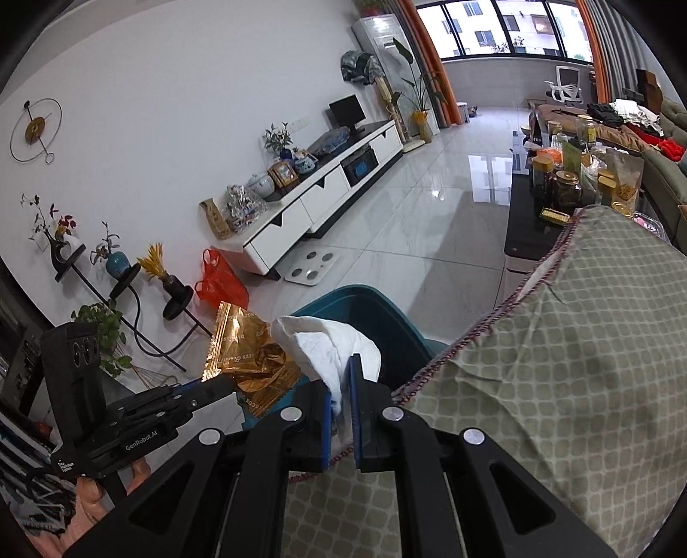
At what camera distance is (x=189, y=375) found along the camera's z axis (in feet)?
4.211

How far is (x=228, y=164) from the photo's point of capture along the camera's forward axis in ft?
4.565

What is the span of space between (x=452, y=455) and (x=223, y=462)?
2.70 inches

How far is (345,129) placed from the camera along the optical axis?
1878 mm

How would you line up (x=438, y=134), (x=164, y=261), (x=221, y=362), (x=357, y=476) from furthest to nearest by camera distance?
(x=438, y=134), (x=164, y=261), (x=221, y=362), (x=357, y=476)

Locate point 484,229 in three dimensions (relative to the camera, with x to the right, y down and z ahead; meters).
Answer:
(0.751, -0.342, 1.191)

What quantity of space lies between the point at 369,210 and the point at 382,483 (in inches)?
69.68

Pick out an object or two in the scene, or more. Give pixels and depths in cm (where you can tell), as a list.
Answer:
- wrapper (244, 348): 22.5 cm
- green checked cloth (558, 386)
- white crumpled tissue (330, 343): 13.1 cm

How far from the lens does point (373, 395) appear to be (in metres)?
0.094

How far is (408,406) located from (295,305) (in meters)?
1.225

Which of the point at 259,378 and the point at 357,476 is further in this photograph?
the point at 259,378

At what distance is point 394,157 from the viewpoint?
218.9cm

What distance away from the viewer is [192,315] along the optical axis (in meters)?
1.356

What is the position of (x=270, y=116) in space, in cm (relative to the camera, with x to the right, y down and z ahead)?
(-49.1, -128.0, 151.9)

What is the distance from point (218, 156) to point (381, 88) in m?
1.867

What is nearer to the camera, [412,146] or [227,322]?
[227,322]

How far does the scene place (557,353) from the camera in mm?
104

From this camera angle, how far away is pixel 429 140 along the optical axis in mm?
2352
